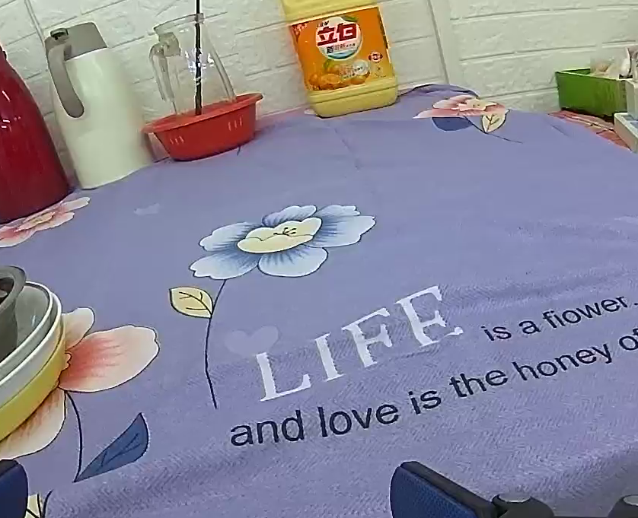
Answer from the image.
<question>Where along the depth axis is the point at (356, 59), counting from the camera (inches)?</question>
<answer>33.1in</answer>
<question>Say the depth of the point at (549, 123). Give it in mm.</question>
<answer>559mm</answer>
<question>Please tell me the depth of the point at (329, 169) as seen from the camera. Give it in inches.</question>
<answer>22.8in</answer>
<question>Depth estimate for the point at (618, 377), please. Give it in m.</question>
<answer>0.210m</answer>
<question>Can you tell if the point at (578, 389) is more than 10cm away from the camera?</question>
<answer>Yes</answer>
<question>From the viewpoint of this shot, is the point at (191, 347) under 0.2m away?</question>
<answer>No</answer>
